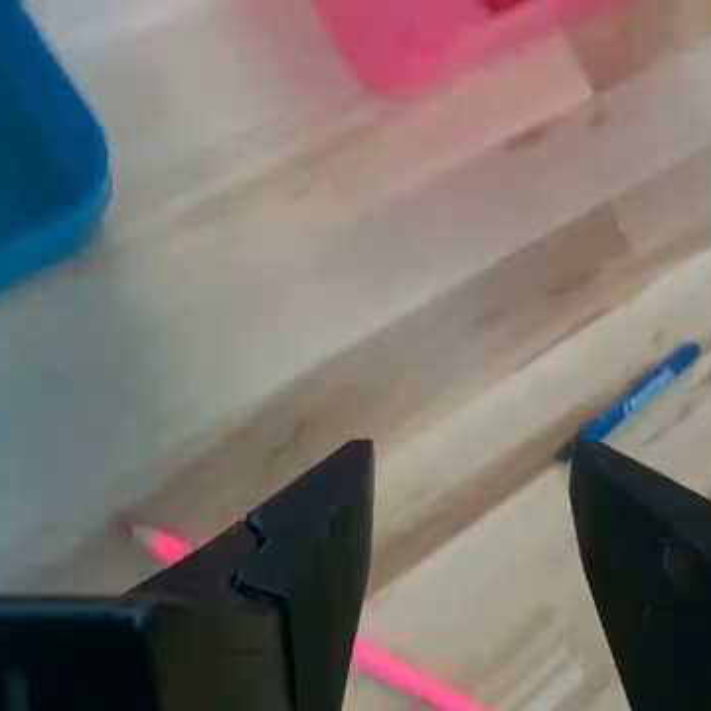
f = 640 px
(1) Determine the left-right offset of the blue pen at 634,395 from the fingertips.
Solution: Right 3.3 in
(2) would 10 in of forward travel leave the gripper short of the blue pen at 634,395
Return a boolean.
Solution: False
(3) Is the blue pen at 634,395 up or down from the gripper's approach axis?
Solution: Down
